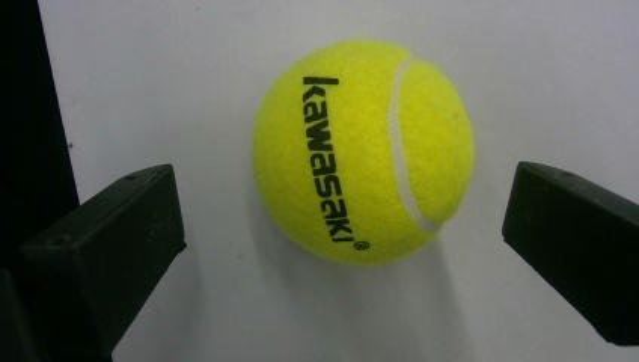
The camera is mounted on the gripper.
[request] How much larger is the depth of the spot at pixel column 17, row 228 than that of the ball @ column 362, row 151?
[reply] 57 mm.
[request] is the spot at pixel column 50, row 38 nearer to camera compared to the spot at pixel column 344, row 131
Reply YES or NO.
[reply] NO.
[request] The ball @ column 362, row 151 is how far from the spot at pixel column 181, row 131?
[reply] 96 mm.
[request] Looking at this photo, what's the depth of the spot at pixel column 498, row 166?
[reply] 139 mm.
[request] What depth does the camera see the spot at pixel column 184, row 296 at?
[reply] 129 mm.
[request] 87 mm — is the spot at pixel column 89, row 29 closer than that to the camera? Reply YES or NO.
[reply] NO.
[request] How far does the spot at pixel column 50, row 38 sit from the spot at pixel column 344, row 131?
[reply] 155 mm.
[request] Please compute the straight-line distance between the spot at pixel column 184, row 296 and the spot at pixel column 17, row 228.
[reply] 74 mm.
